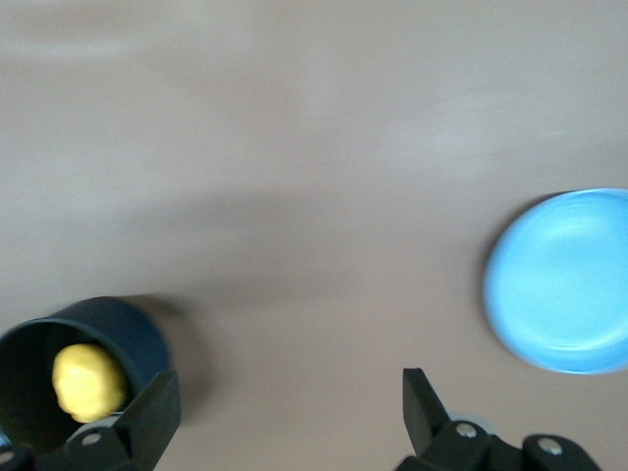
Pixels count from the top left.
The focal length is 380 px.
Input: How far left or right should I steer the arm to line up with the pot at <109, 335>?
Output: 7.4 inches left.
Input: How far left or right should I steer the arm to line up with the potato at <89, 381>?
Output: 9.0 inches left.
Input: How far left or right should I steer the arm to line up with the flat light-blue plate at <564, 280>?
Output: 11.0 inches right.
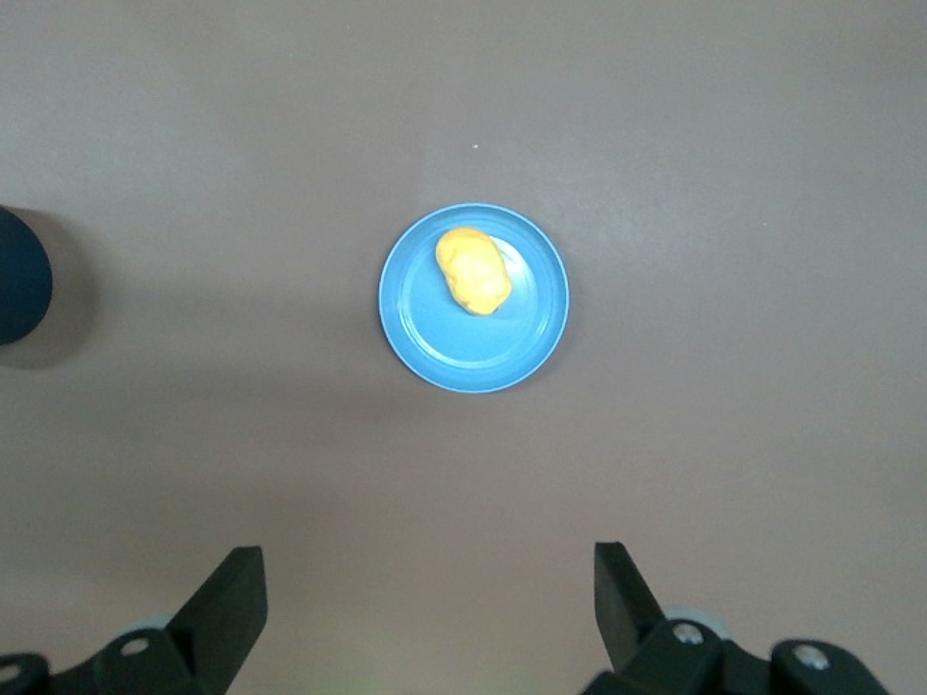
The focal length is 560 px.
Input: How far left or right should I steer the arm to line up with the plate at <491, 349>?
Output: 1.6 inches right.
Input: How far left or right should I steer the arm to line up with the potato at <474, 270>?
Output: 0.8 inches right.
